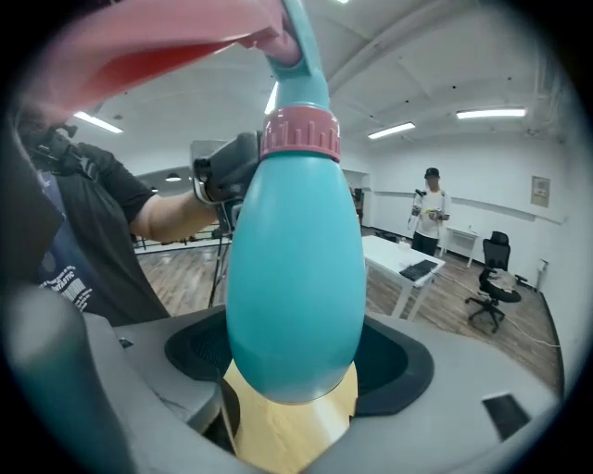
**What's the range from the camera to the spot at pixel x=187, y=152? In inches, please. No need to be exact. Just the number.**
127

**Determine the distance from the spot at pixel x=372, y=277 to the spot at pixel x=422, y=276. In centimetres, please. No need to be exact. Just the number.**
171

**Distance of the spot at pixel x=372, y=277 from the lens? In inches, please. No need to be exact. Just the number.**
92

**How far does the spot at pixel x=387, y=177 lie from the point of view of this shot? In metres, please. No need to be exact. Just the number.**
4.73

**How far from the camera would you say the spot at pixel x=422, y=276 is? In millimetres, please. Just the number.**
775

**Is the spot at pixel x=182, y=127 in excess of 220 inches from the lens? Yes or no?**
No

